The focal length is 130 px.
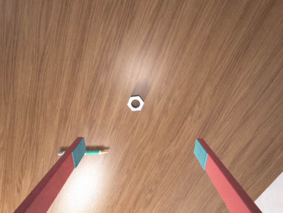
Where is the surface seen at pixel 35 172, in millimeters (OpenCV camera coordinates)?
(-304, 189, 368)

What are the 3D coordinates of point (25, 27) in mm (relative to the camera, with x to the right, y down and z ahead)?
(-226, -155, 253)

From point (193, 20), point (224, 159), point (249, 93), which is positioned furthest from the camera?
point (224, 159)

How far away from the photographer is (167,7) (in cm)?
24.4

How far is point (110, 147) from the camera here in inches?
13.52

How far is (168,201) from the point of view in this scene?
1.344 feet

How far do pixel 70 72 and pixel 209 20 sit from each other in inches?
11.94

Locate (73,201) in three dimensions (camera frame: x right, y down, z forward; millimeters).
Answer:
(-215, 297, 406)

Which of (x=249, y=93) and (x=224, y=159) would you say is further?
(x=224, y=159)

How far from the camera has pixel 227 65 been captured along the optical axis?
278 millimetres

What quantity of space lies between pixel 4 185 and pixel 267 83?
2.472 ft

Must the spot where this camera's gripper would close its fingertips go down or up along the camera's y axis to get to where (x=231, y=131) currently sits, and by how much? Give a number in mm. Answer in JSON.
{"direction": "down", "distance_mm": 27}

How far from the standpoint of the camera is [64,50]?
266mm

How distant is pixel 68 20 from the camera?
25.0 cm

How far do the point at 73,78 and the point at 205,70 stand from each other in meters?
0.29

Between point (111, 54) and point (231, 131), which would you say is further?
point (231, 131)

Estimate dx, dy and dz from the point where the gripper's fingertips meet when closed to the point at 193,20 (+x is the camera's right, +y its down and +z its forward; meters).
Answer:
(0.102, -0.204, 0.123)

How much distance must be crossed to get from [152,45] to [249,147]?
36.5 cm

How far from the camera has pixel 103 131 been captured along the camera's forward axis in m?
0.33

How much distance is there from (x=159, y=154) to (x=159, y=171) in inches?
2.23

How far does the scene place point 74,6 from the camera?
243 millimetres

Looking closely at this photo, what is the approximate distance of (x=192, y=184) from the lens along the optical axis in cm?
38.6

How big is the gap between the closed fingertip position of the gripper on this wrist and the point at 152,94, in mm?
183

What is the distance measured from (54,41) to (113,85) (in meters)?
0.14

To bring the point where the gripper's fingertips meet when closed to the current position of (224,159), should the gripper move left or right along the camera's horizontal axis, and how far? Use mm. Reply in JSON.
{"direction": "right", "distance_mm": 230}

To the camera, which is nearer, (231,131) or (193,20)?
(193,20)

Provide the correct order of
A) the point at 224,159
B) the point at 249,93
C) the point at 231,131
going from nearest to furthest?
the point at 249,93
the point at 231,131
the point at 224,159
